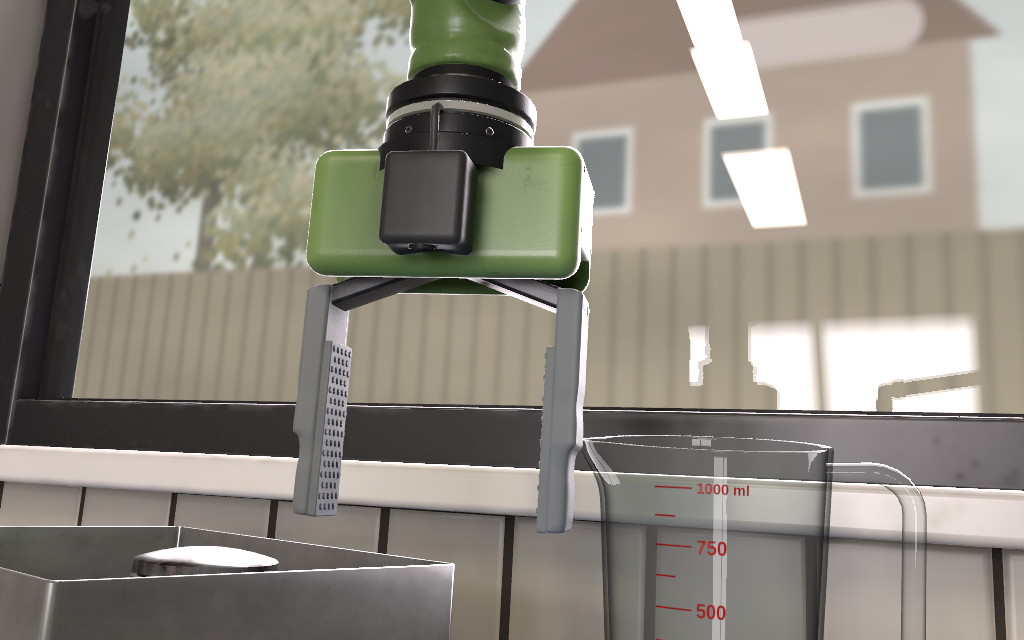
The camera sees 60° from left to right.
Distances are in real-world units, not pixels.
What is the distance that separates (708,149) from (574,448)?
223.7cm

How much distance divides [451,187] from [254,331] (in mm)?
2716

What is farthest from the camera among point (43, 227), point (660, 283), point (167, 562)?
point (660, 283)

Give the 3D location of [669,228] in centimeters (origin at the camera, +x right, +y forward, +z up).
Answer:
(43.6, 244.3, 25.3)

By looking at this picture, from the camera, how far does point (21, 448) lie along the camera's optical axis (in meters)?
0.732

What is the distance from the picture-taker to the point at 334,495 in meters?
0.361

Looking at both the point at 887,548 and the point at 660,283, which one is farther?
the point at 660,283

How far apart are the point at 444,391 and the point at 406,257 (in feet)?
7.478

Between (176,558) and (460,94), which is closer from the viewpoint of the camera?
(460,94)

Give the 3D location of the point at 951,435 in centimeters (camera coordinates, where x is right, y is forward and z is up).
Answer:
(29.3, 58.8, -7.7)

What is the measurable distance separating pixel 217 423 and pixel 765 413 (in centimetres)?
49.0

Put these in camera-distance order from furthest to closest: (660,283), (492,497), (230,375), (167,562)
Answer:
(230,375), (660,283), (492,497), (167,562)

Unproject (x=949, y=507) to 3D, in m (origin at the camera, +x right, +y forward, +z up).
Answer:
(0.233, 0.470, -0.100)

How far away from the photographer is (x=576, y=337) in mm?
337

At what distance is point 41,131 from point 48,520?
0.461 meters

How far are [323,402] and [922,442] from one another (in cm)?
42.9

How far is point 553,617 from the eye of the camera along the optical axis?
0.579 m

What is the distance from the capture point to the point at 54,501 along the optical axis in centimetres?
75.9

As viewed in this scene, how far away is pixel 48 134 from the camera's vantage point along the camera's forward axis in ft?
3.208

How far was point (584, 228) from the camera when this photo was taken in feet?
1.144

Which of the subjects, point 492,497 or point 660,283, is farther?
point 660,283

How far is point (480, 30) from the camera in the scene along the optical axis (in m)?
0.359

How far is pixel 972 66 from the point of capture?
2227 millimetres
